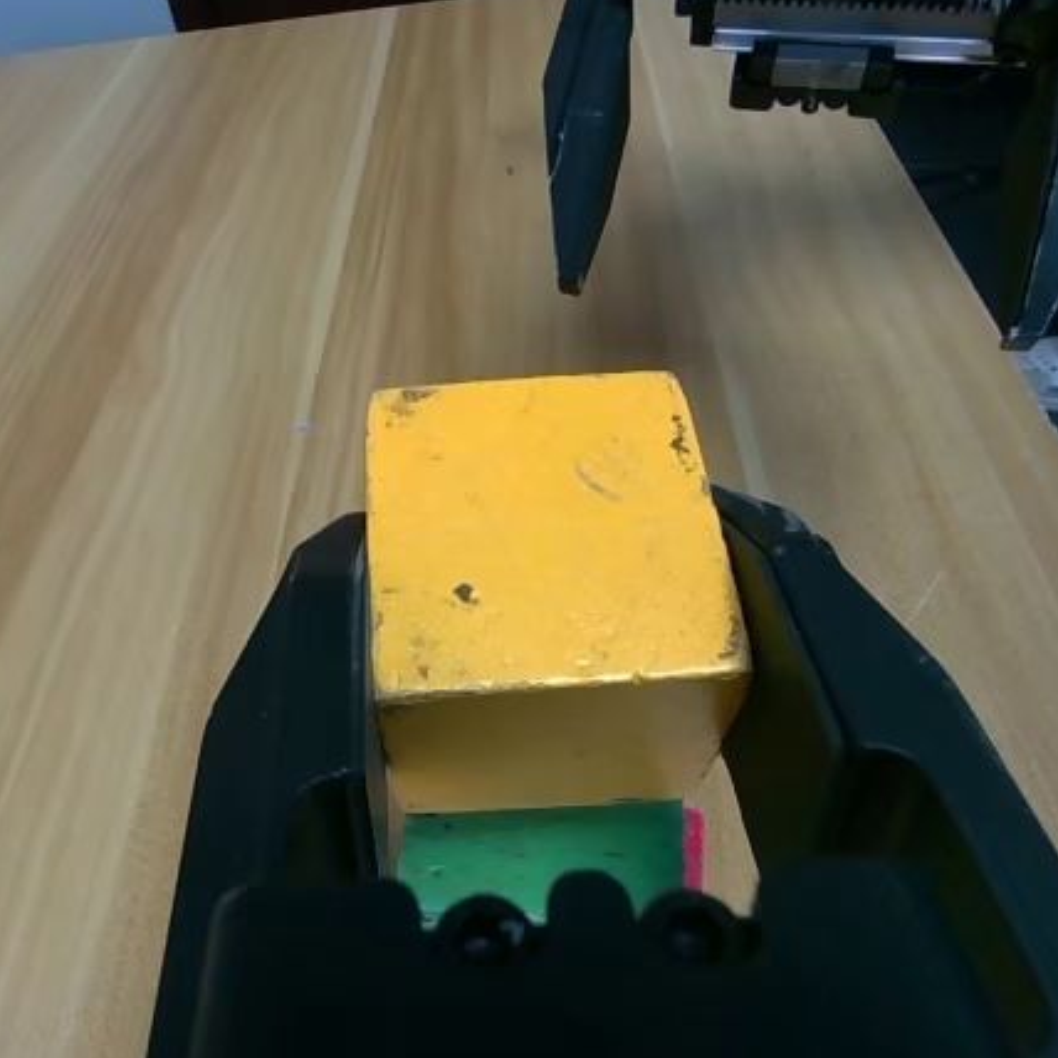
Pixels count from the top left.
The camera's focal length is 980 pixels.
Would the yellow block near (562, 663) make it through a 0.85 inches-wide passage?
nope
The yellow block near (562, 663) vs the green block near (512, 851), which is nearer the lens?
yellow block
